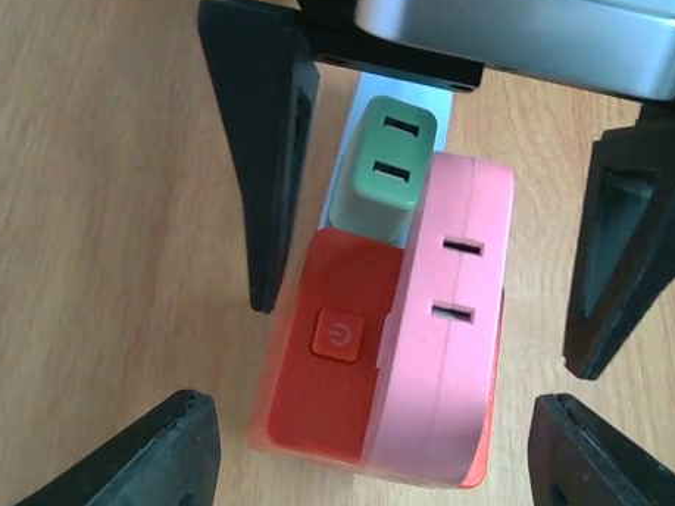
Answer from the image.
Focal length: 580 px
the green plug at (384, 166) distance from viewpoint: 18.7 cm
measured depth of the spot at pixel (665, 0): 6.1 cm
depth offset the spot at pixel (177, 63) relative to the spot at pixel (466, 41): 19.5 cm
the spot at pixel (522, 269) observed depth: 26.9 cm
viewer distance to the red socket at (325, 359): 14.9 cm
